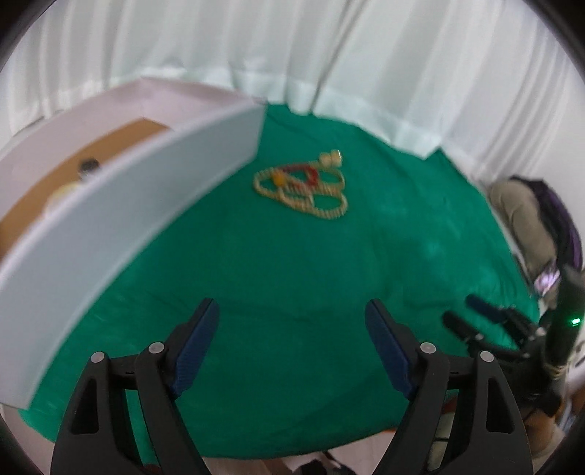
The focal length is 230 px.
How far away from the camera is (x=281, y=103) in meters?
0.547

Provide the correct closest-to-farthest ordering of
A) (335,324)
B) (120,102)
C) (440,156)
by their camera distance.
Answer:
(335,324) → (120,102) → (440,156)

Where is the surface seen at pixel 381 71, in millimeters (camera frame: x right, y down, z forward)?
(250, -469, 452)

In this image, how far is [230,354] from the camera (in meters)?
0.157

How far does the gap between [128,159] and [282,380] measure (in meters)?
0.210

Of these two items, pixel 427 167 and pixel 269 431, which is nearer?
pixel 269 431

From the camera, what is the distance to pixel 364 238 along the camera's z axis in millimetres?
284

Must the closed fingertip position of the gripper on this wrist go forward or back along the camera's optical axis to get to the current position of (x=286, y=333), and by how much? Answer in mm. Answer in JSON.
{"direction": "forward", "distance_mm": 50}

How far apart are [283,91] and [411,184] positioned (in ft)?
1.358

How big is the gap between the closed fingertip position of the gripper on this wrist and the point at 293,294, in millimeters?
78

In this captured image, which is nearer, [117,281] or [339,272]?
[117,281]

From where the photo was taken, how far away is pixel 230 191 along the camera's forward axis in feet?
0.918

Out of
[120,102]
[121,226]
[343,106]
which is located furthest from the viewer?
[343,106]

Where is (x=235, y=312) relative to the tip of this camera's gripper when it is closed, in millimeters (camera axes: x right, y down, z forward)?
(-47, 26, 51)

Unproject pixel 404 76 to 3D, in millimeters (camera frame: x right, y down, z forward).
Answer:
(311, -452, 437)

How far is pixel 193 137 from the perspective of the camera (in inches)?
7.11

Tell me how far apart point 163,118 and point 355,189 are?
390mm

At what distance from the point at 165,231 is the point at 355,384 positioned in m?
0.240

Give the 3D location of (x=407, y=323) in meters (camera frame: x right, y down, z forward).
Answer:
(0.130, 0.091, 0.214)

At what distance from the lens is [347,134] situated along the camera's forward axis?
51.4 cm

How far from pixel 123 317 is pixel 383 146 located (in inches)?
25.31

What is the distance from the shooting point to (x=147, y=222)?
0.181 metres

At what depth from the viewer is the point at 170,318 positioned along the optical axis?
0.529 feet

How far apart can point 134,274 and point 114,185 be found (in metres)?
0.092

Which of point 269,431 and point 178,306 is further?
point 178,306

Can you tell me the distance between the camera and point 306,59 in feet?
1.400

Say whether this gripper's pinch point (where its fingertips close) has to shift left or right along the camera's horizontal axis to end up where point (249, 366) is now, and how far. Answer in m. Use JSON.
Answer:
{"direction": "left", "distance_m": 0.032}
